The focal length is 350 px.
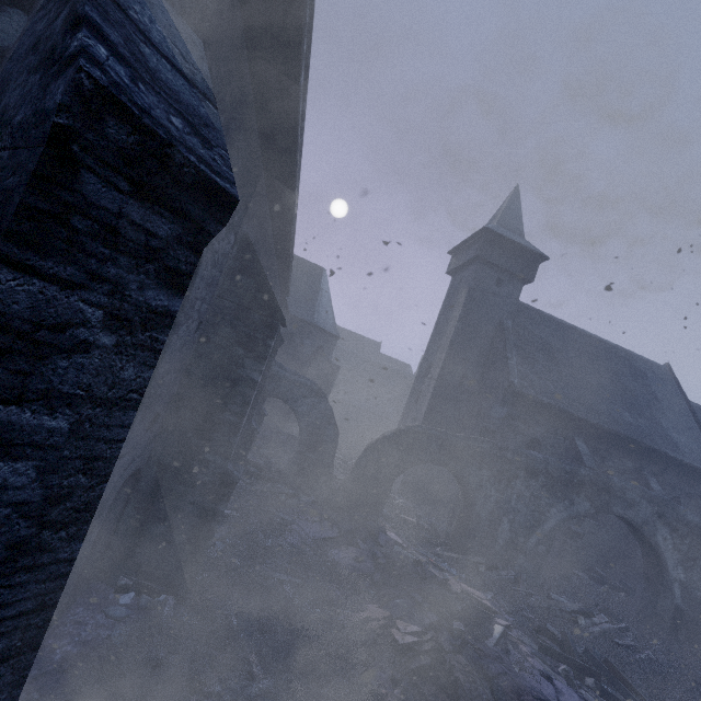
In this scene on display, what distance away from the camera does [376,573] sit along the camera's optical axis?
338 inches

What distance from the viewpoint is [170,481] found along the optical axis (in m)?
5.88

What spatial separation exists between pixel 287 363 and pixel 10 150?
22521 mm

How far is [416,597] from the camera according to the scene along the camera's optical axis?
309 inches

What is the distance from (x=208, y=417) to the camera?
602 cm

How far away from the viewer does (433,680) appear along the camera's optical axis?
557 cm

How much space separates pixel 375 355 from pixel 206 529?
169ft

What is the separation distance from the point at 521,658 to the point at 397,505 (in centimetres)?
811

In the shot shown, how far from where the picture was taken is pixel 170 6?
220 centimetres

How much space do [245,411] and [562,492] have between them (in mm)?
12185

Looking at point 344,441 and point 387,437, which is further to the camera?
point 344,441

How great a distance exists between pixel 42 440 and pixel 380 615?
7.77 metres

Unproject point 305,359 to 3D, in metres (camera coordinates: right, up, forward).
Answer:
(-2.91, -0.60, 22.44)

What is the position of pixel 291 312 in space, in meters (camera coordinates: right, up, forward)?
(-3.92, 2.53, 23.47)

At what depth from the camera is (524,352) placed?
18828 millimetres

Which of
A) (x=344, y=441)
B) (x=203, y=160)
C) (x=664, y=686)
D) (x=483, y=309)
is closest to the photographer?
(x=203, y=160)

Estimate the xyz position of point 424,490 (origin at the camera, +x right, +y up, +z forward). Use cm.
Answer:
(388, -732, 1838)

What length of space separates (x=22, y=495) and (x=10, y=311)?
685 millimetres

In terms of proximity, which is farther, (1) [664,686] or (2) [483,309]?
(2) [483,309]

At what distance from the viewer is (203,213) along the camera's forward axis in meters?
1.57

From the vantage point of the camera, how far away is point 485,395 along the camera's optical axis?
720 inches

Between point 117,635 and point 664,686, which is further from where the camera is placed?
point 664,686

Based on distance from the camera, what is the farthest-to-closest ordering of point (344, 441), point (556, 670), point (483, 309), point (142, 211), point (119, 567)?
point (344, 441), point (483, 309), point (556, 670), point (119, 567), point (142, 211)
